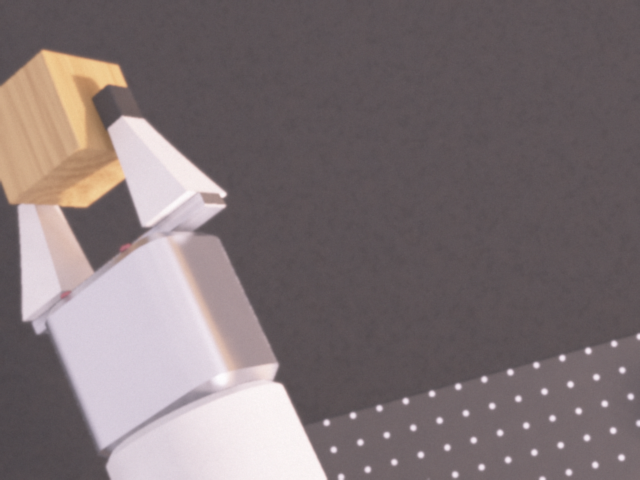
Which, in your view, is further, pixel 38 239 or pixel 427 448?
pixel 427 448

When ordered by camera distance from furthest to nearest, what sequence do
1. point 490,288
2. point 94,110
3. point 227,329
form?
1. point 490,288
2. point 94,110
3. point 227,329

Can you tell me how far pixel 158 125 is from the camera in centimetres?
144.2

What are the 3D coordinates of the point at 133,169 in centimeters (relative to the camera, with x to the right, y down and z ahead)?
(-6.8, -2.6, 39.7)

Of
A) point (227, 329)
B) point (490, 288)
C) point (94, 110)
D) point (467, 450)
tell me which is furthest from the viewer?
point (490, 288)

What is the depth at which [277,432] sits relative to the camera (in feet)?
1.21

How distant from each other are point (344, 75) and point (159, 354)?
3.661 ft

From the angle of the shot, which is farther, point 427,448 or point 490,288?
point 490,288

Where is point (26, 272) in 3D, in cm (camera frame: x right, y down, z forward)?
(-11.4, 1.3, 42.5)

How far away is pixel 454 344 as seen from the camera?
1394 mm

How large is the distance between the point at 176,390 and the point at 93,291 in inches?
1.97

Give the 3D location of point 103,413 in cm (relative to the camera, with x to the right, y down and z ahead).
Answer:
(-7.7, 6.1, 38.6)

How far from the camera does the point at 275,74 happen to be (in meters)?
1.45

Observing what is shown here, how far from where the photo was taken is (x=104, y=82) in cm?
42.6

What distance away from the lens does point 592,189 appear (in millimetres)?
1429

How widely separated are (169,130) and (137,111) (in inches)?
41.02

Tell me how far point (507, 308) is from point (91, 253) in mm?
542

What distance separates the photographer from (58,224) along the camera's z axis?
43.1cm

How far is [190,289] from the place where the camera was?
37.5 centimetres

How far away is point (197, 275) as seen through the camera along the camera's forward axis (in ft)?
1.25

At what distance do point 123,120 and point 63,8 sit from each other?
3.717 feet

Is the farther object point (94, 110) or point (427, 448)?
point (427, 448)

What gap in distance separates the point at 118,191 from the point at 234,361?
1.09 m
